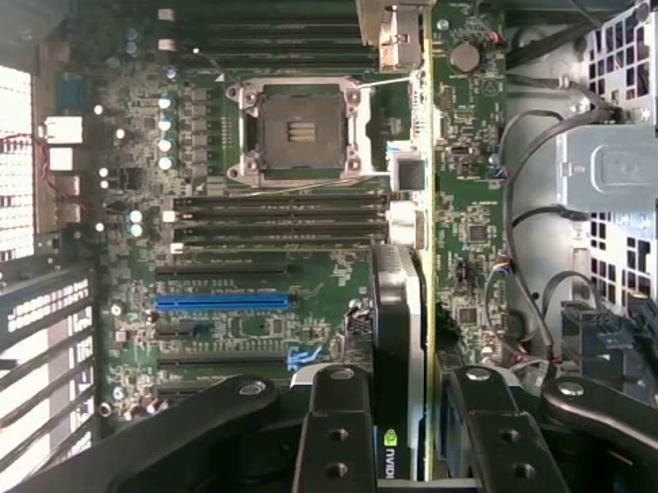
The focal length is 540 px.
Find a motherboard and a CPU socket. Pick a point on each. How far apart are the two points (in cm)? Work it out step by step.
Motherboard: at (259, 153), depth ≈ 36.7 cm
CPU socket: at (303, 137), depth ≈ 36.9 cm
Offset across the image ≈ 3.2 cm
Depth offset = 36.9 − 36.7 = 0.2 cm
Distance = √(offset across the image² + depth offset²) = √(3.2² + 0.2²) = 3.2 cm
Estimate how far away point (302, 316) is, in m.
0.371
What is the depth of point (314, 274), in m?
0.371
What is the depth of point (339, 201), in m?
0.369
